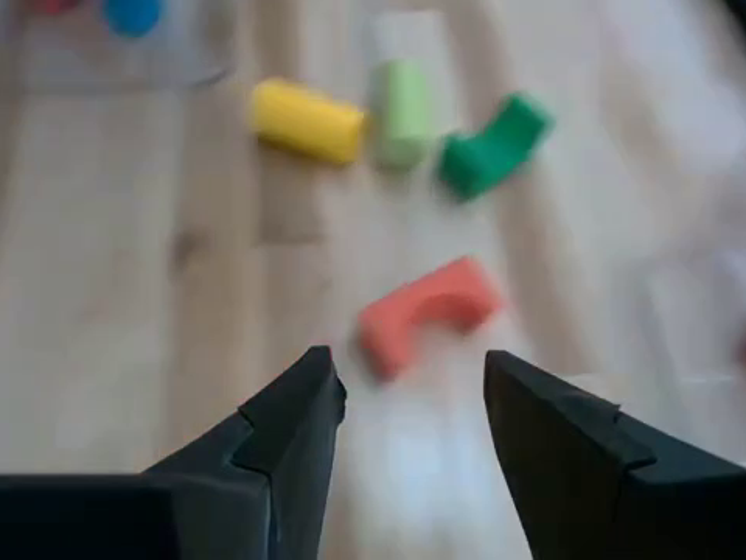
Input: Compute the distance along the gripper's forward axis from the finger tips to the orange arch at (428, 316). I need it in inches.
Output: 4.7in
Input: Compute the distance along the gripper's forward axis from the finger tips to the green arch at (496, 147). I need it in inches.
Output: 7.9in
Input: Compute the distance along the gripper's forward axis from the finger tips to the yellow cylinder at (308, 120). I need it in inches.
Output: 7.6in
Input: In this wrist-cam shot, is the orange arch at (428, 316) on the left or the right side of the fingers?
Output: right
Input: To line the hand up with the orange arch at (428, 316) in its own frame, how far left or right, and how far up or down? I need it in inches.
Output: right 0.7in, down 1.7in
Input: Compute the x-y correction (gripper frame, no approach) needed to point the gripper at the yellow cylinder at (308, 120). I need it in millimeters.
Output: left 43mm, up 40mm
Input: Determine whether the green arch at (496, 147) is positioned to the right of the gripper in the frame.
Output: yep
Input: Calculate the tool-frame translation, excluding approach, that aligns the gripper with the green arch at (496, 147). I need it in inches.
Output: right 2.5in, up 1.0in
